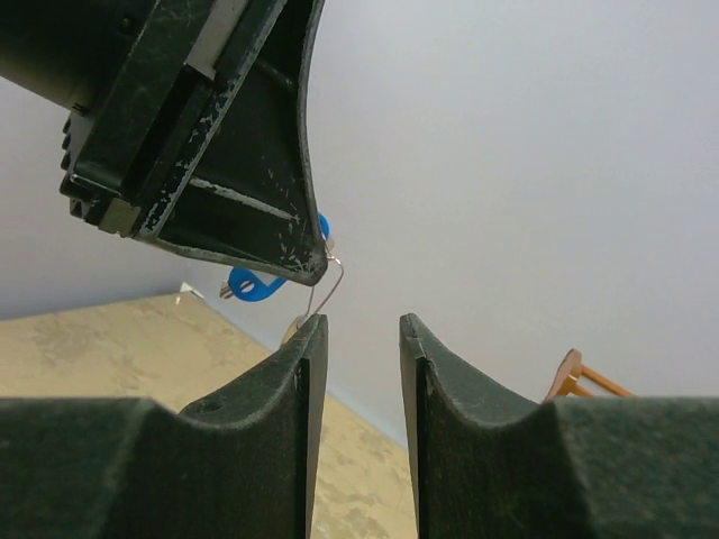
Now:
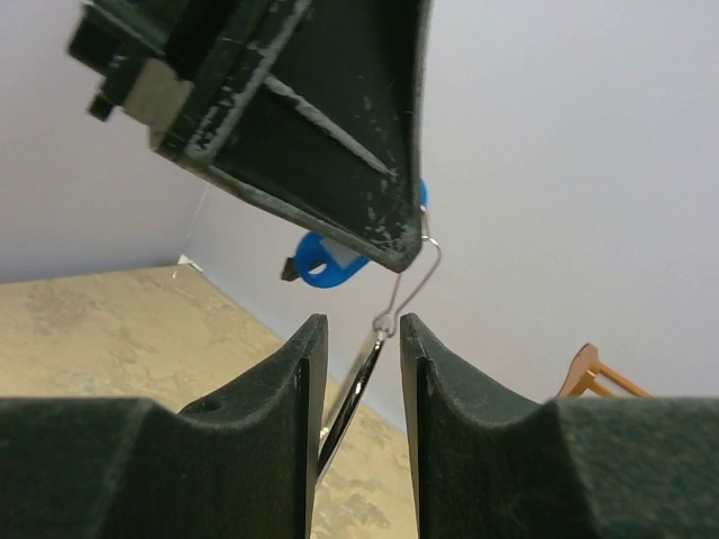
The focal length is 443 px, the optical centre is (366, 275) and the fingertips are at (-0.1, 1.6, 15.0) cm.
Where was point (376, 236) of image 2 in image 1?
[289, 263]
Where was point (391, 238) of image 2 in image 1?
[301, 263]
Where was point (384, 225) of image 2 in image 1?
[295, 254]
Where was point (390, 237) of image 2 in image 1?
[300, 262]
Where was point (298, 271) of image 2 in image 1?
[232, 290]
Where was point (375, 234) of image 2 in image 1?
[288, 261]
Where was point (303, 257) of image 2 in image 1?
[236, 281]
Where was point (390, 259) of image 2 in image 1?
[302, 278]
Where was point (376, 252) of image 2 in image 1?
[290, 274]
